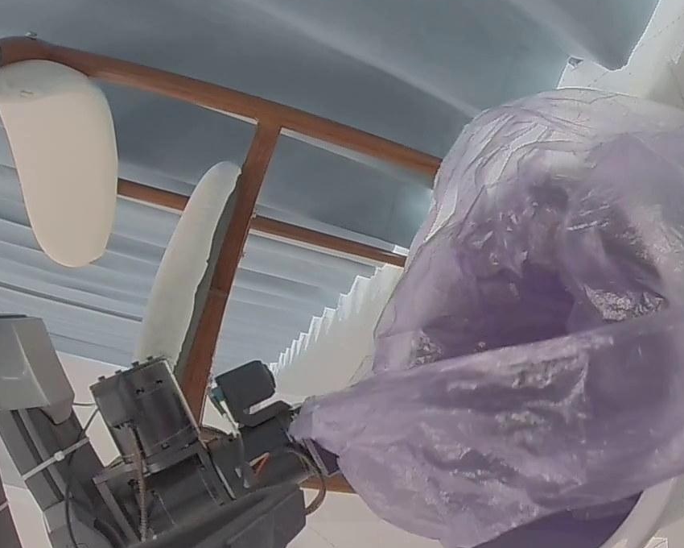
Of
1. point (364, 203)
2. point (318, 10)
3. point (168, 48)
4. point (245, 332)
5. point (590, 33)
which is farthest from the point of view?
point (245, 332)

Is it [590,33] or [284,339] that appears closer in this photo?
[590,33]

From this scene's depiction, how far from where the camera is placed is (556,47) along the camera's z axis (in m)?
0.51

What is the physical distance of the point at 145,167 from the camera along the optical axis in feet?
2.52

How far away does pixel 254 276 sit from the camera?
4.187 feet

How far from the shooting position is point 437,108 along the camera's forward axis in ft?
2.11

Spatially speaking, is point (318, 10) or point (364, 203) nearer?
point (318, 10)

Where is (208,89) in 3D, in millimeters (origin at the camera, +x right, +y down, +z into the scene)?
(-173, -219, 507)

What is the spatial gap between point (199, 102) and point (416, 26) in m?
0.29

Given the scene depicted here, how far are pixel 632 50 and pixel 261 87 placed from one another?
1.801 feet

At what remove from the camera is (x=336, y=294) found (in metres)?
1.34

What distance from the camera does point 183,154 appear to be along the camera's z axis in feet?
2.52

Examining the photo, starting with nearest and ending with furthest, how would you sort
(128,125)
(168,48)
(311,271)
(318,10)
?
1. (318,10)
2. (168,48)
3. (128,125)
4. (311,271)

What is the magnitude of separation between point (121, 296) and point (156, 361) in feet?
5.05

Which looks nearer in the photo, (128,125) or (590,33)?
(590,33)

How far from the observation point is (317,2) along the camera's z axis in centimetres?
48.4

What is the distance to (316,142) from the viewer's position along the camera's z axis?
57.8 centimetres

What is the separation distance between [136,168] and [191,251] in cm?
45.3

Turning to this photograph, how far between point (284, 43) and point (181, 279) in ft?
1.29

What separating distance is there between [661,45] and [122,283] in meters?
1.69

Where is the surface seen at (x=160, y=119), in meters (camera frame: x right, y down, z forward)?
(-0.328, -0.260, 0.728)

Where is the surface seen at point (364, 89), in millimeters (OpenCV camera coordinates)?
(23, -291, 646)

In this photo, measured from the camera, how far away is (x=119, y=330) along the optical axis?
7.278 feet
